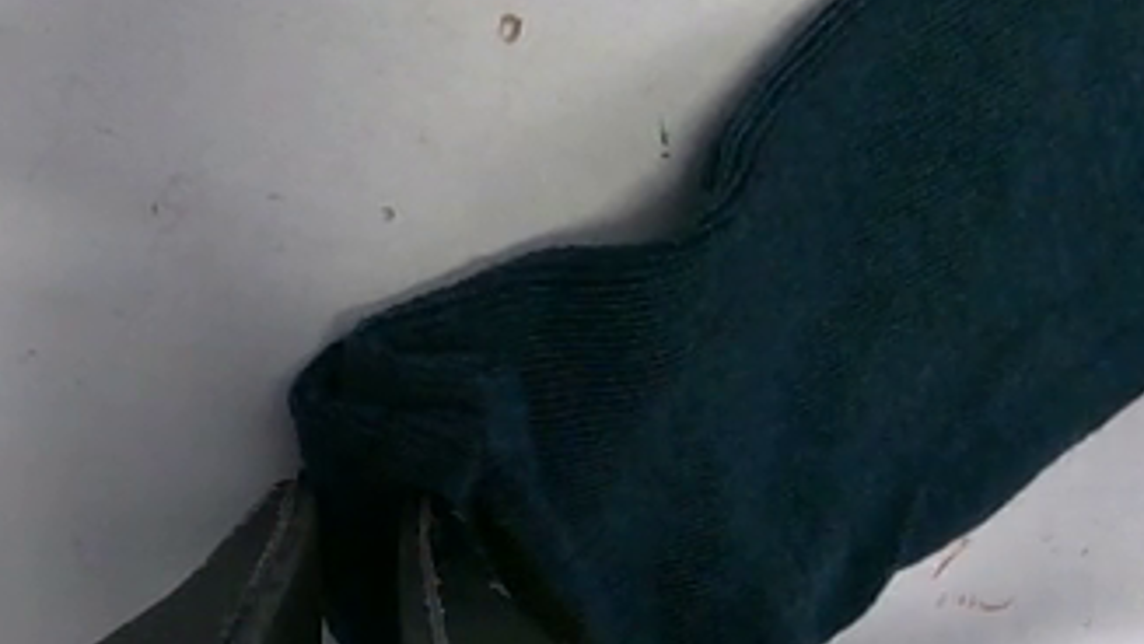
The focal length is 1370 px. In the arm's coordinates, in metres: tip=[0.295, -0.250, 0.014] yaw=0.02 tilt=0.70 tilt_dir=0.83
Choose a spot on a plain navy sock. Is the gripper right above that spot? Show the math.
Plain navy sock: pixel (942, 278)
Going straight down, the gripper lands at: (351, 509)
Gap right in the image ≈ 0.083 m
Gap up in the image ≈ 0.014 m
Image right, in the arm's axes = (cos(yaw), sin(yaw)) = (cos(0.02), sin(0.02)) = (1.000, 0.020)
Image up, in the arm's axes = (-sin(yaw), cos(yaw)) = (-0.020, 1.000)
Move = gap right × image right + gap up × image up = 0.083 × (1.000, 0.020) + 0.014 × (-0.020, 1.000) = (0.083, 0.016) m
Target = tip + move = (0.295, -0.250) + (0.083, 0.016) = (0.378, -0.234) m
Distance to move = √(0.083² + 0.016²) = 0.085 m
Lined up (within 0.02 m)? 0.085 ≥ 0.02, so no
